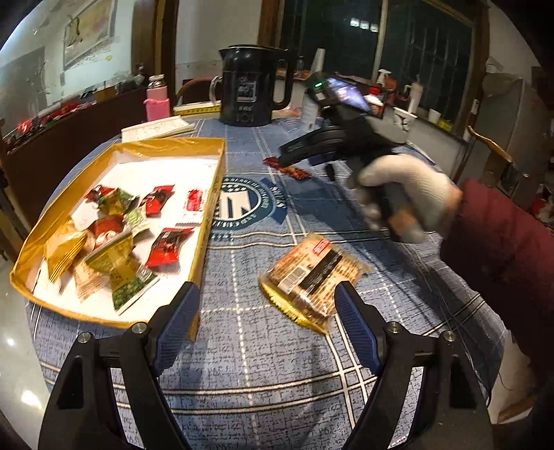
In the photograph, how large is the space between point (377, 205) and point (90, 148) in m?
1.508

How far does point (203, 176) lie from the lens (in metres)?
0.315

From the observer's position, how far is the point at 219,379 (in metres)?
0.123

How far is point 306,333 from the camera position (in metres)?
0.158

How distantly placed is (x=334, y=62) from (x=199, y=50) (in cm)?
116.0

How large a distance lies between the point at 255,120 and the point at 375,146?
441 millimetres

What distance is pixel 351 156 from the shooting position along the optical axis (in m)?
0.202

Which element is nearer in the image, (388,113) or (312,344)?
(312,344)

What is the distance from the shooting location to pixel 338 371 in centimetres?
13.2

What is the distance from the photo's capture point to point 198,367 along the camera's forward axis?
0.128 metres

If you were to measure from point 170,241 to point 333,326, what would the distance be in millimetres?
168

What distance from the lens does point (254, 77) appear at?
456 mm

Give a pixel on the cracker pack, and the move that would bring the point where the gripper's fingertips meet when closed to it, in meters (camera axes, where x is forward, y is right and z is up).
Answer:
(310,273), offset (0.051, 0.039, -0.006)

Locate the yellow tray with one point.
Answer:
(208,215)

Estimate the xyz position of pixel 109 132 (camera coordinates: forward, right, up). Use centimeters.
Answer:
(104.1, -105.3, 63.7)

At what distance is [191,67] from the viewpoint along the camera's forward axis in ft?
4.796

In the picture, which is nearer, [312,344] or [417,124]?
[312,344]

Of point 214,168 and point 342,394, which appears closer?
point 342,394

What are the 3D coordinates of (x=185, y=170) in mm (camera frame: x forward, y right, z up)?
(323, -132, 93)
